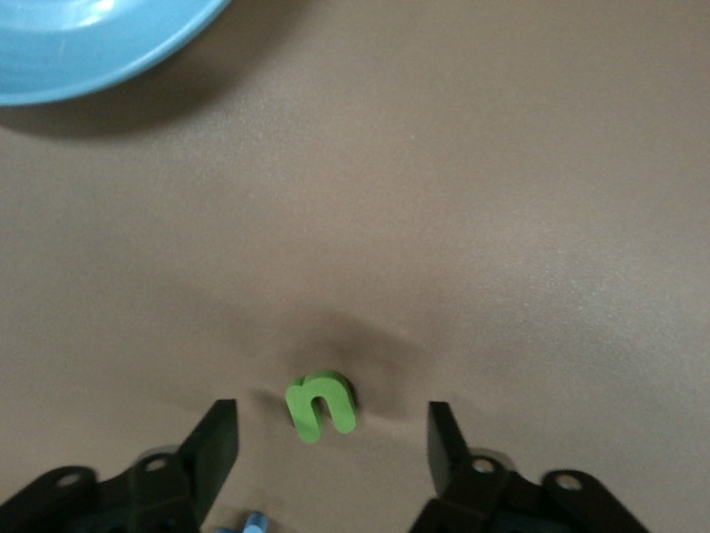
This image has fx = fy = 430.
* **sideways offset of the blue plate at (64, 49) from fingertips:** left 9 centimetres
